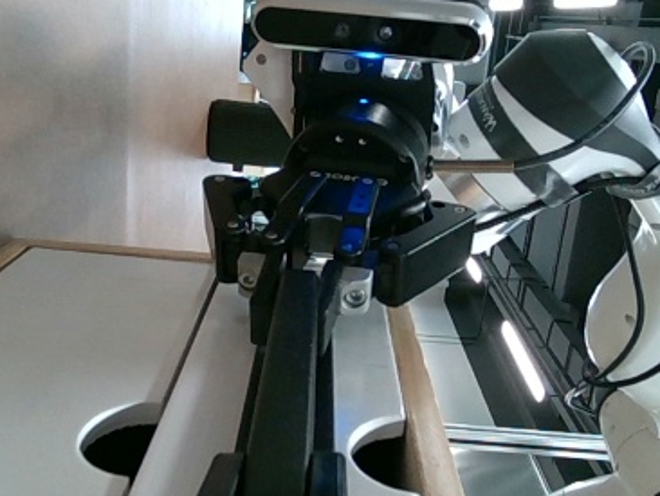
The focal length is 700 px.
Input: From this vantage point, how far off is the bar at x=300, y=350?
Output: 18.8 cm.
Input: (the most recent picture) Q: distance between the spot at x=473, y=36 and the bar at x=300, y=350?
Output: 15.5 cm.
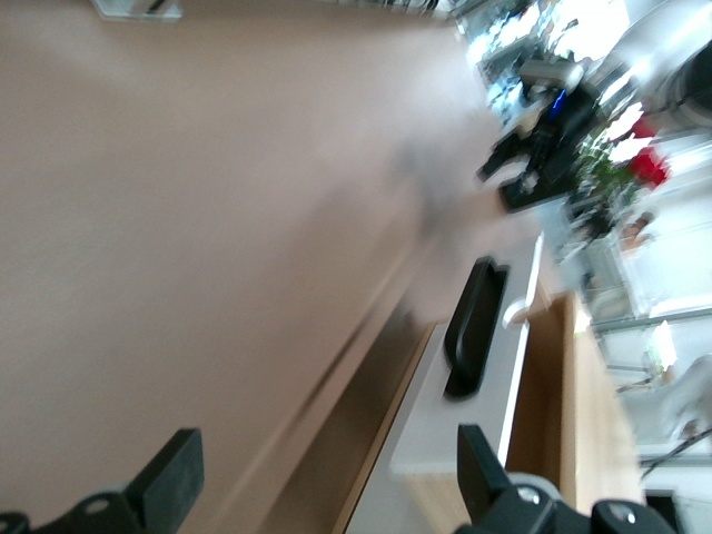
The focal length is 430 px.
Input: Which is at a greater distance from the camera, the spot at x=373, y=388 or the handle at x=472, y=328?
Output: The spot at x=373, y=388.
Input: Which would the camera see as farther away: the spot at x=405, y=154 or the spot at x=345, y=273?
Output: The spot at x=405, y=154.
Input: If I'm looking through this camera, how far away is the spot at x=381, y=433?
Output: 47.0 cm.
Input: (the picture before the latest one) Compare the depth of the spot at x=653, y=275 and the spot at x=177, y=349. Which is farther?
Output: The spot at x=653, y=275.
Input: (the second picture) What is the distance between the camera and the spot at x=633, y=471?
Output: 49.1 cm.
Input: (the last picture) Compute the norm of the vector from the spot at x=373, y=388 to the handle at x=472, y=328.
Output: 17.2 cm.
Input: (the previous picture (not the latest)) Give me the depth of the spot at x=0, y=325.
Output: 28.3 cm.
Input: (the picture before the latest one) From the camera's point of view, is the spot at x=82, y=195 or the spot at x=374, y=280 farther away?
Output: The spot at x=82, y=195.
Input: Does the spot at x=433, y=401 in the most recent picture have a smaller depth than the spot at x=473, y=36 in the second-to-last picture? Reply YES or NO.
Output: NO.
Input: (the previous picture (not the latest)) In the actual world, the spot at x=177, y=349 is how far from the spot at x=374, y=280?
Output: 8.2 cm.
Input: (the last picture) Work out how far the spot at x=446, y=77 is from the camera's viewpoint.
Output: 100.3 cm.
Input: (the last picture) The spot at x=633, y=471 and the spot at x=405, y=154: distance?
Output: 53.3 cm.
